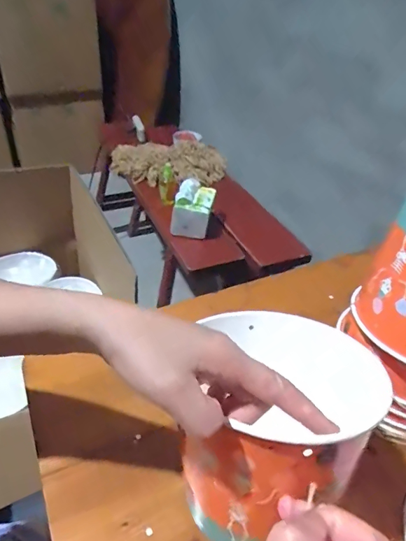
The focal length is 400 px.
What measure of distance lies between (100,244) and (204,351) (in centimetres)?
110.5

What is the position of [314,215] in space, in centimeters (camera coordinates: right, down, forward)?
(49.3, -24.2, 176.2)

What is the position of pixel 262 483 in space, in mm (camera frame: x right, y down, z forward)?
(39, 140, 262)

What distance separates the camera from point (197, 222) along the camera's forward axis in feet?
3.541

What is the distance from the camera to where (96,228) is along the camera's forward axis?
1215mm

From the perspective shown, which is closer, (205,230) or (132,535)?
(132,535)

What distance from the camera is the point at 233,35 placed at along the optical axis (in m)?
1.279

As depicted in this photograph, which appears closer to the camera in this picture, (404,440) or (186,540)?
(186,540)

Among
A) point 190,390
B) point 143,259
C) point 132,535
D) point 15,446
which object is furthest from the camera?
point 143,259

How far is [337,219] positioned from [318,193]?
0.460 ft

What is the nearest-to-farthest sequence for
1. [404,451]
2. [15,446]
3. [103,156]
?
1. [404,451]
2. [15,446]
3. [103,156]

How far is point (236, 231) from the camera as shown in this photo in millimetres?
1174

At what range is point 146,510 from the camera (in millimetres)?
358

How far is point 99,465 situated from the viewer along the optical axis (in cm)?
38.8

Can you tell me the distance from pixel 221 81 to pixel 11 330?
4.584ft

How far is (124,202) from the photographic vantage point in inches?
72.14

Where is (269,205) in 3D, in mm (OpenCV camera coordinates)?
(299, -292, 1784)

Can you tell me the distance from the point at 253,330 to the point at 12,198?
0.727 m

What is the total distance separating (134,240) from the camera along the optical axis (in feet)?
6.621

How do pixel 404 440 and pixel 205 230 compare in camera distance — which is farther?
pixel 205 230

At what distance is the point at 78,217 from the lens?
114.1 cm

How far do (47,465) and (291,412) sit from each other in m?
0.267

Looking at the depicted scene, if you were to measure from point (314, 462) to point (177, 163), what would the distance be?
119.6 centimetres
